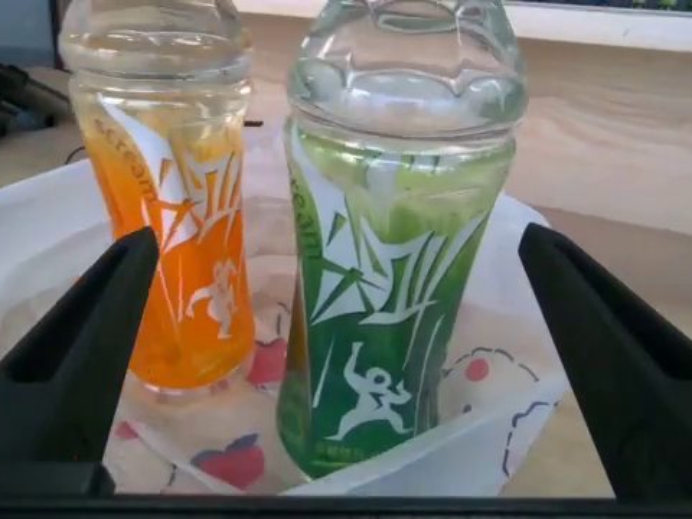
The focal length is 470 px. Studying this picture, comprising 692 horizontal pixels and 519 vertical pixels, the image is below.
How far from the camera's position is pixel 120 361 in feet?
0.300

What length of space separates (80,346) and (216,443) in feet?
0.513

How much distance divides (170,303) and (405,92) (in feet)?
0.451

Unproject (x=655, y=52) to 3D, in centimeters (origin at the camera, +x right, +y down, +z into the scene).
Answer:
(24.3, -16.4, 39.0)

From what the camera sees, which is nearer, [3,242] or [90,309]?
[90,309]

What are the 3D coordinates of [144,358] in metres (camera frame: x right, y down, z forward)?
(-0.093, 0.046, 0.212)

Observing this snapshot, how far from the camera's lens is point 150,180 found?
16.6 cm

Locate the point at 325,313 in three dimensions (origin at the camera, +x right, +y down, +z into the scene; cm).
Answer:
(-0.7, 1.7, 15.0)

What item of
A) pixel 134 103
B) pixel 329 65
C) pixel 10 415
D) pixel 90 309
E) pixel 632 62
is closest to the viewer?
pixel 10 415

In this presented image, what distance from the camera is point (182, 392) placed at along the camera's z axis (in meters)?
0.223

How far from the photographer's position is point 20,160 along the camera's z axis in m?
0.476

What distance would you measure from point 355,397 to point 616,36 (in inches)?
11.26

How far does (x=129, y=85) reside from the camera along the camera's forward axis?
5.80 inches

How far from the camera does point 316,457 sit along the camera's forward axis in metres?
0.178

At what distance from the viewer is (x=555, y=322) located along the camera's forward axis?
0.109 meters

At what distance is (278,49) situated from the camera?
0.472 meters

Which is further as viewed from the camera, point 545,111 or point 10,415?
point 545,111

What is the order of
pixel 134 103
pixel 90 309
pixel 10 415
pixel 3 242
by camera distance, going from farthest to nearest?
pixel 3 242
pixel 134 103
pixel 90 309
pixel 10 415

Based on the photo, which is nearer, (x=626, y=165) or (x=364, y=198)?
(x=364, y=198)

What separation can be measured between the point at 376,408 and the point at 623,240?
0.357 metres

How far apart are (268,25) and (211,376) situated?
1.234ft

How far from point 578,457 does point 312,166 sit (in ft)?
0.665

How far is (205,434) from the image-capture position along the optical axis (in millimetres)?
218
